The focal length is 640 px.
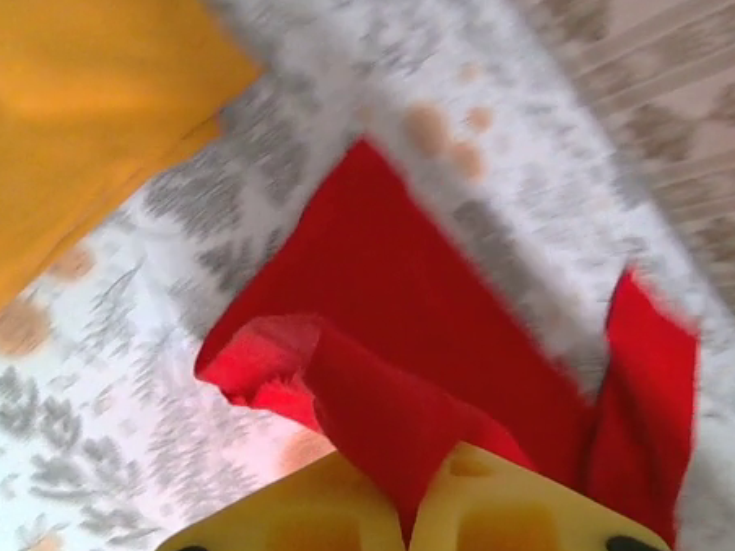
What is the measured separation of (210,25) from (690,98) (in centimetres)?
42.1

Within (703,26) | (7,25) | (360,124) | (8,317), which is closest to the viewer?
(7,25)

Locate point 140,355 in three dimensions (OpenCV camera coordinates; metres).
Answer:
(-0.118, 0.041, 0.337)

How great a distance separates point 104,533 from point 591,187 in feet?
1.45

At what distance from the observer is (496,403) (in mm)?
456

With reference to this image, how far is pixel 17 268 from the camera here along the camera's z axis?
10.20 inches

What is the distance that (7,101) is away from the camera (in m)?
0.26

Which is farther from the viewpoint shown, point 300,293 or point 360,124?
point 360,124

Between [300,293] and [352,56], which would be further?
[352,56]

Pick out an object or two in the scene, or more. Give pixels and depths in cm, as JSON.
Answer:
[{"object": "cloth", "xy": [405, 335], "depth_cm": 42.3}]

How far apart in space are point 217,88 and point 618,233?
391 mm

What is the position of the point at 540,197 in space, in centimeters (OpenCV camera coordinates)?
(14.1, -6.4, 50.8)

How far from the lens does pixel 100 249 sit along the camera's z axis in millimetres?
332

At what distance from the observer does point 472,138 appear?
0.48 meters

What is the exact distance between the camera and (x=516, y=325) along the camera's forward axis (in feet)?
1.56

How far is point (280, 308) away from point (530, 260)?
217mm

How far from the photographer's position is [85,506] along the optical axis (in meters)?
0.32

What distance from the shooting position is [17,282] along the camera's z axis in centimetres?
25.9
